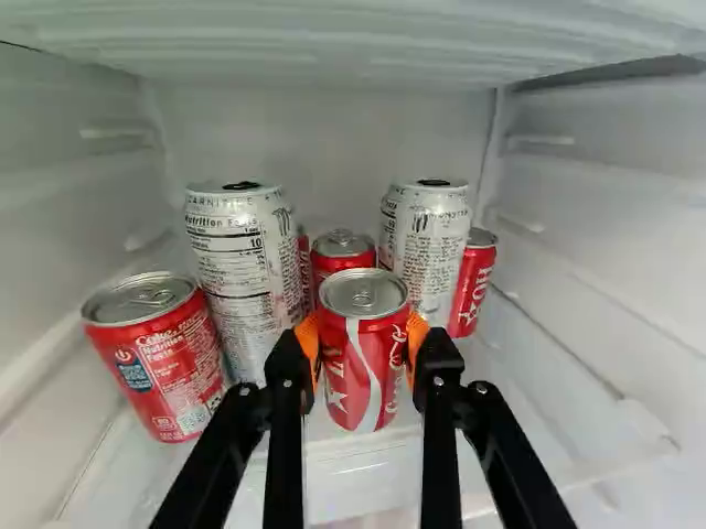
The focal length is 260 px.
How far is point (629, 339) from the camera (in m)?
0.202
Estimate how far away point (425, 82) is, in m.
0.229
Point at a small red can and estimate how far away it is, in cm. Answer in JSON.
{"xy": [481, 245], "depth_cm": 22.2}
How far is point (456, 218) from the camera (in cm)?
16.7
